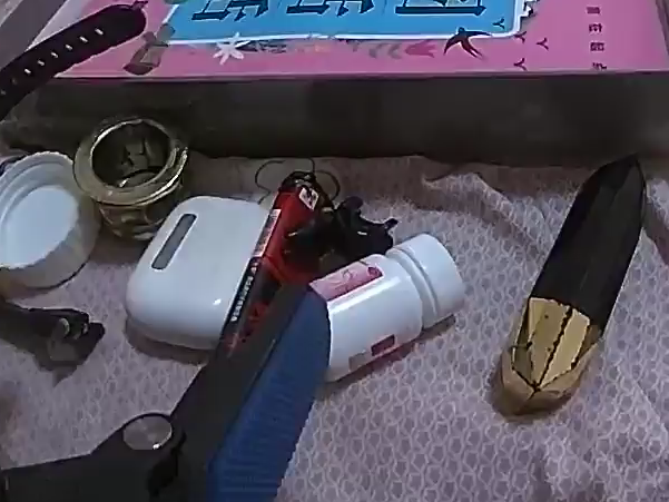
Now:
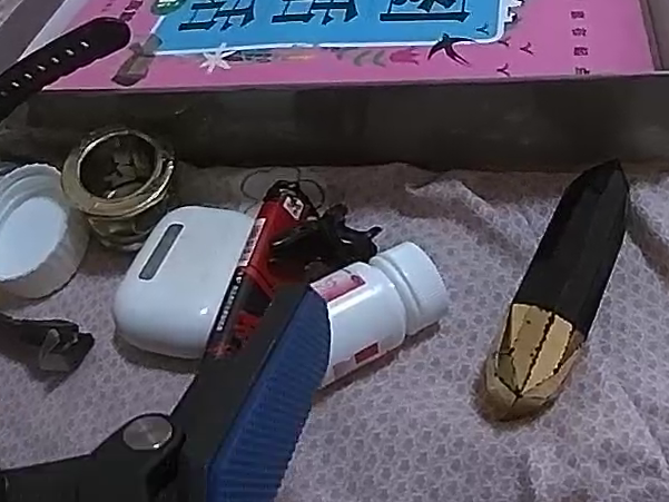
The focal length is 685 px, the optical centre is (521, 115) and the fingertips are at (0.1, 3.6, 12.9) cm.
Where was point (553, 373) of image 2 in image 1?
[571, 367]
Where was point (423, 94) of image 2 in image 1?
[438, 86]
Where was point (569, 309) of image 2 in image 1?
[587, 304]
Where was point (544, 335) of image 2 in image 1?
[562, 329]
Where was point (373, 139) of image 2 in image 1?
[387, 132]
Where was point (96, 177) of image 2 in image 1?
[108, 165]
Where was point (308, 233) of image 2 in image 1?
[324, 224]
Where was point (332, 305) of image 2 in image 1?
[339, 302]
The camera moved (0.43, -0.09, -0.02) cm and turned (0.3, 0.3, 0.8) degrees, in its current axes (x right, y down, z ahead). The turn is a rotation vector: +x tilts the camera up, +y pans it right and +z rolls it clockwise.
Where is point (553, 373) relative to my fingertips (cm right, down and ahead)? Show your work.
In image 1: (571, 367)
Lens distortion: small
With the camera's turn undone = (571, 367) rotated by (-0.3, -0.3, -0.8) degrees = (571, 370)
Shift in x = 571 - 553 = 18 px
Pixels from centre = 571 - 521 = 50 px
Depth = (focal length * move right - pixels from centre * move ahead) / shift = (685 * 0.43 - 50 * (-0.02)) / 18 = (294.55 - (-1)) / 18 = 295.55 / 18 = 16.4 cm
Right of the camera ~ 0.8 cm
Down from the camera ~ 6.5 cm
From the fingertips = (right, down, depth) - fingertips = (0.8, 6.5, 16.4) - (0.1, 3.6, 12.9) = (0.7, 2.9, 3.5) cm
Is that point where the fingertips would close? no
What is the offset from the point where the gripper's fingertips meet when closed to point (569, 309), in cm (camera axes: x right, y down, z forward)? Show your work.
In image 1: (587, 304)
Lens distortion: small
With the camera's turn undone = (587, 304) rotated by (-0.3, -0.3, -0.8) degrees = (586, 307)
Shift in x = 586 - 569 = 17 px
Pixels from centre = 586 - 521 = 65 px
Depth = (focal length * move right - pixels from centre * move ahead) / shift = (685 * 0.43 - 65 * (-0.02)) / 17 = (294.55 - (-1.3)) / 17 = 295.85 / 17 = 17.4 cm
Right of the camera ~ 1.3 cm
Down from the camera ~ 5.1 cm
From the fingertips = (right, down, depth) - fingertips = (1.3, 5.1, 17.4) - (0.1, 3.6, 12.9) = (1.2, 1.5, 4.5) cm
Is that point where the fingertips would close? no
